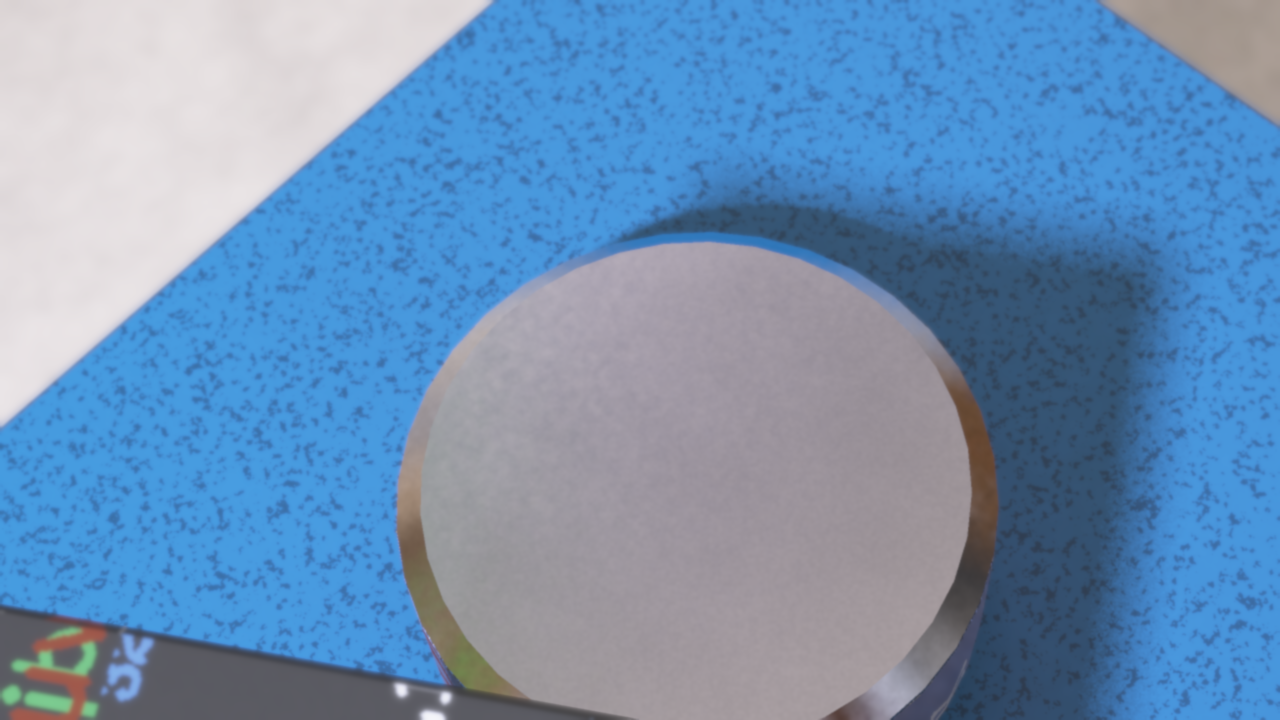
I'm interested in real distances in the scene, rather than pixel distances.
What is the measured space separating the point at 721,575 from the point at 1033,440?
6.9cm

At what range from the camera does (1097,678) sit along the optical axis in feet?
1.14

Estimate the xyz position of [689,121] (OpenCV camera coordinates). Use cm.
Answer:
(0.8, -4.0, 39.4)

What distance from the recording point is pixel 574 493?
1.070 ft

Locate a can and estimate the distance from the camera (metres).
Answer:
(701, 492), 0.325 metres

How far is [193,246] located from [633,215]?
41.42 inches

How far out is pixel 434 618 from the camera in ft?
1.05

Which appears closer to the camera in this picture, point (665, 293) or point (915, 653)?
point (915, 653)

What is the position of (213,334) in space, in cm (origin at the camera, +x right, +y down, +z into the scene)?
(-7.0, -0.4, 38.1)

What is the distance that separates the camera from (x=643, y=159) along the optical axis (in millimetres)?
391

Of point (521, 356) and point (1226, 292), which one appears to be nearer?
point (521, 356)

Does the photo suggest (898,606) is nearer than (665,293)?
Yes

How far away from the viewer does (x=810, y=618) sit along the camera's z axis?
12.43 inches

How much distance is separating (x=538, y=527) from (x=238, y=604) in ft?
0.20

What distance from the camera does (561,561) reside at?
322mm

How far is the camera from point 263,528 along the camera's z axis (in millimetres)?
365

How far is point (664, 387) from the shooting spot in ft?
1.09

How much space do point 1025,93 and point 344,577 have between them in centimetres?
13.9
